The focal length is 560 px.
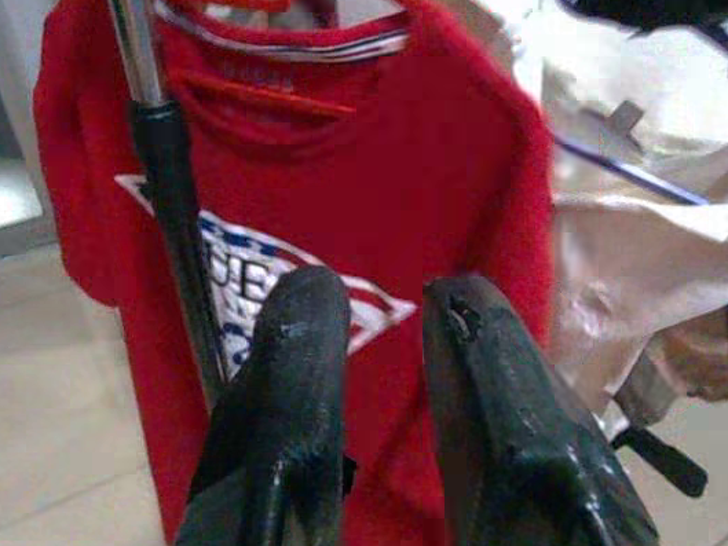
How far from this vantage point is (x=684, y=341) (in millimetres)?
410

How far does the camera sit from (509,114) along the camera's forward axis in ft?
0.844

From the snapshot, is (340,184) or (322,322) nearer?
(322,322)

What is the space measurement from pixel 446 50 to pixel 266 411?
0.233 m

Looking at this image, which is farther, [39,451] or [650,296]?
[39,451]

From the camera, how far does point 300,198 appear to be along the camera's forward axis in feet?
1.131

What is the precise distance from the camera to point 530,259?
28.7cm

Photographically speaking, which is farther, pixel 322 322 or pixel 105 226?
pixel 105 226

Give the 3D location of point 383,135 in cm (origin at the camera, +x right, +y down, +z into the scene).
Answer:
(1.0, -7.4, 29.7)

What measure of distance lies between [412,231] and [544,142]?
0.307 feet

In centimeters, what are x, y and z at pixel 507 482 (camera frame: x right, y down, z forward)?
(1.5, 2.3, 6.2)

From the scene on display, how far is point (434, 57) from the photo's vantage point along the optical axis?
0.263m

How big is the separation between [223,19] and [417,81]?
12.3 cm

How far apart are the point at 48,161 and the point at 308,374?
46.9 centimetres

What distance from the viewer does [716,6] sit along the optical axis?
25.9cm

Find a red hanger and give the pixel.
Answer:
(263, 2)

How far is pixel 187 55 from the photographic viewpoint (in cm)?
31.8

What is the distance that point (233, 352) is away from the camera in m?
0.457
